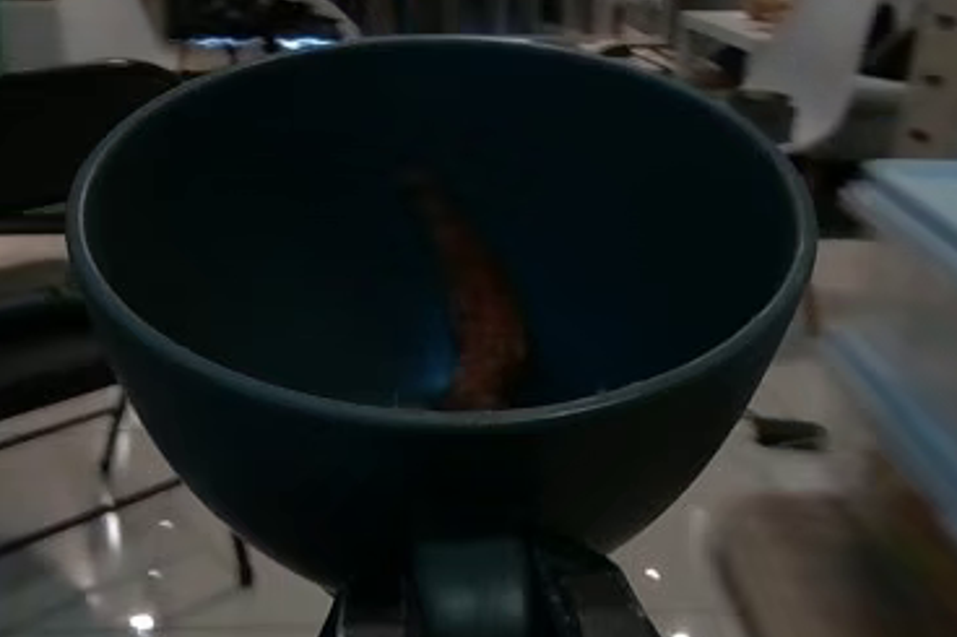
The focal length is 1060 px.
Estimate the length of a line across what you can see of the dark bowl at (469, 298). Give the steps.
Real size: about 7.5 cm
Edges: (105, 343), (813, 256)
Size in the image = sqrt((813 - 105)^2 + (343 - 256)^2) = 713 px
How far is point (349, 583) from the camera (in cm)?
8.9
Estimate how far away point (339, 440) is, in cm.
9.8
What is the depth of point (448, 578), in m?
0.094
